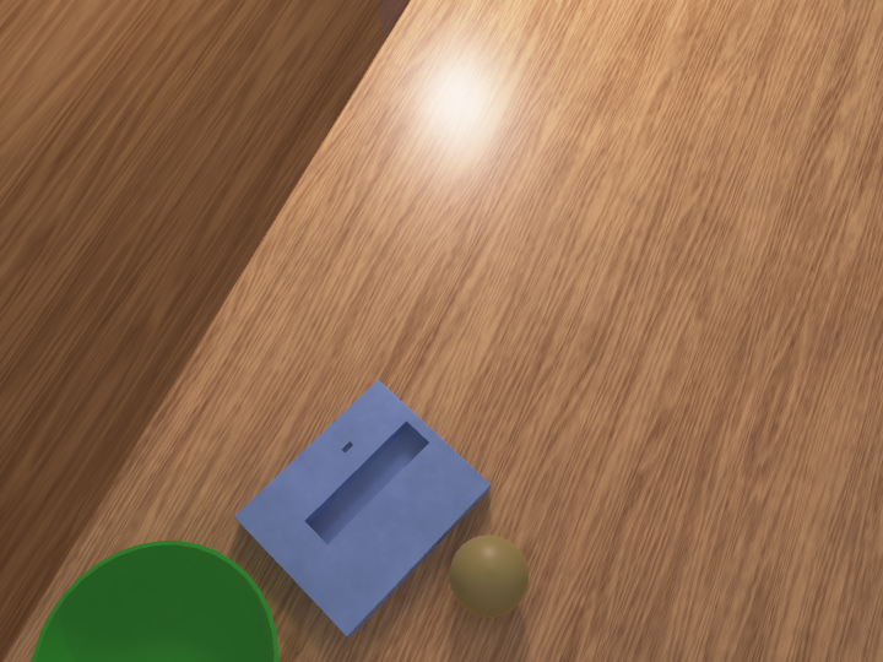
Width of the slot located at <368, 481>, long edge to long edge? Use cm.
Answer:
2.5 cm
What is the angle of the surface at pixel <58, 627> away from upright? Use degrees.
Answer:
24°
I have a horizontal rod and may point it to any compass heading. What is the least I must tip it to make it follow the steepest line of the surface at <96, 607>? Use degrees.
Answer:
53°
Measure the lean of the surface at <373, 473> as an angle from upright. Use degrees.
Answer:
89°
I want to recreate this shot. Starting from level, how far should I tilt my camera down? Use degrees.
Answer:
67°
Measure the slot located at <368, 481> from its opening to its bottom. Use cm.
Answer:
1.7 cm
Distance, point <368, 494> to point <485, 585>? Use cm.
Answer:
12.5 cm
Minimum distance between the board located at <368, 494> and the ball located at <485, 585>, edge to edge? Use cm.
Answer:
1.7 cm
